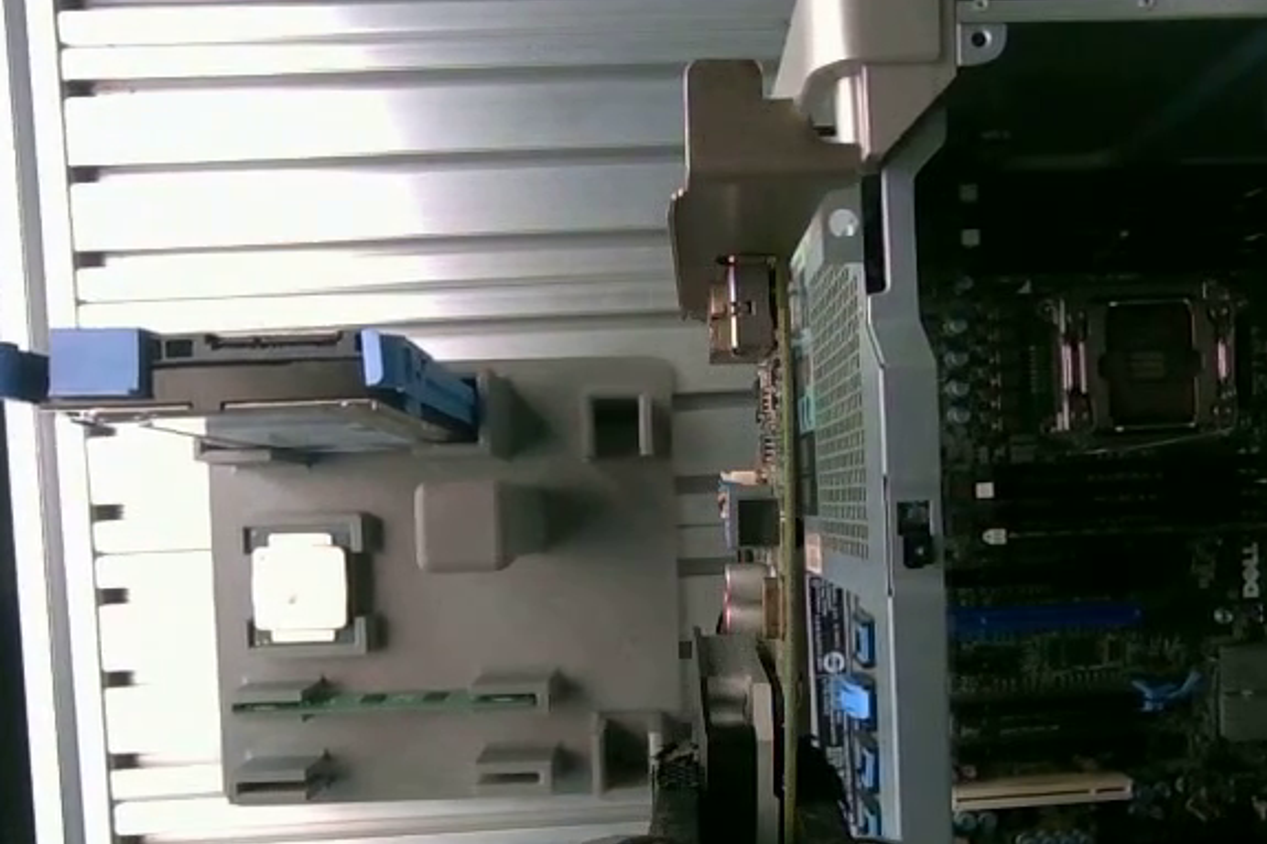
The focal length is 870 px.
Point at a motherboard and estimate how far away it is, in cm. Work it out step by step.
Location: (1173, 347)
Edge pixels: (1163, 170), (1163, 834)
Span in the image = 834 - 170 = 664 px
Actual span ~ 31.3 cm
Depth = focal length * actual span / span in the image = 870 * 31.3 / 664 = 41.0 cm
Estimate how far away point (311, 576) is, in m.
0.39
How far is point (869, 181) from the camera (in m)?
0.27
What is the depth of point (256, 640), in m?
0.40
